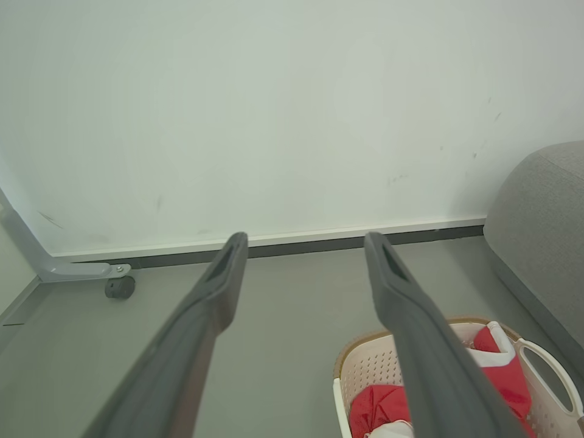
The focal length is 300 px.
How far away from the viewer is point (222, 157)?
2.146 ft

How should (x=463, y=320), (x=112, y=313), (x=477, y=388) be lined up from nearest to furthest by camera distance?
1. (x=477, y=388)
2. (x=463, y=320)
3. (x=112, y=313)

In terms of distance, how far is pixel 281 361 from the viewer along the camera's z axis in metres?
0.56

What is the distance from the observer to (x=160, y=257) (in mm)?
769

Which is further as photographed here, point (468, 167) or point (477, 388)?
point (468, 167)

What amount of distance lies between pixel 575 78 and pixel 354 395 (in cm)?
81.8

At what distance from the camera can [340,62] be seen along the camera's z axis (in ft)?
1.88

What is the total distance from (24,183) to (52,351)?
371 mm

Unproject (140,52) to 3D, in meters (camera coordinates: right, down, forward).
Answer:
(-0.274, -0.301, 0.541)

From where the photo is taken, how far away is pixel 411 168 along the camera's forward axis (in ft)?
2.29

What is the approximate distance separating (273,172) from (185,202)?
22.2 cm

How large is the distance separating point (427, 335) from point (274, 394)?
0.53 meters

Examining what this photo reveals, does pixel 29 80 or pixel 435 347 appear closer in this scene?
pixel 435 347

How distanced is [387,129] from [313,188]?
0.21 meters

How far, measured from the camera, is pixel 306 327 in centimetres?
62.2

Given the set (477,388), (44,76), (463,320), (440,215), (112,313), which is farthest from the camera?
(440,215)

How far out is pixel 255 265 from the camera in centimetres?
78.3

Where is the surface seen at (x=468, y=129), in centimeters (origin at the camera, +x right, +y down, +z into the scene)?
(40.5, -20.7, 65.6)

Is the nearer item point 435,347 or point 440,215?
point 435,347

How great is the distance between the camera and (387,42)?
0.56 metres

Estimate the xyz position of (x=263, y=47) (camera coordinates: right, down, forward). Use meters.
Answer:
(-0.052, -0.316, 0.551)

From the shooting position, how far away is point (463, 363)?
62mm

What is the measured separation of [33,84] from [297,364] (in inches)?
28.74
